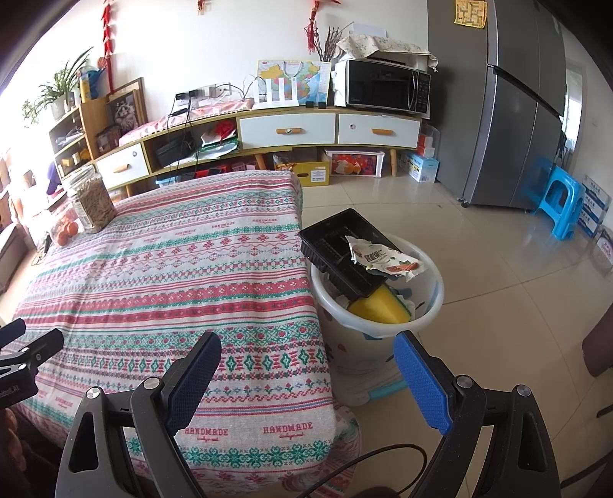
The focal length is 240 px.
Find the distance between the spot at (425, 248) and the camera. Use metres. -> 0.821 m, roughly.
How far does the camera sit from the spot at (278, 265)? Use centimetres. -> The depth is 30.9 cm.
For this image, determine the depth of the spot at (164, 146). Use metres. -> Around 0.965 m.
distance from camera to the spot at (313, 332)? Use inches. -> It's roughly 9.5 in from the lens.
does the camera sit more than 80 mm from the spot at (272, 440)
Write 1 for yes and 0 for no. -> 1
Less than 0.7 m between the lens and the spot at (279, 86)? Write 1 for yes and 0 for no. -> 0
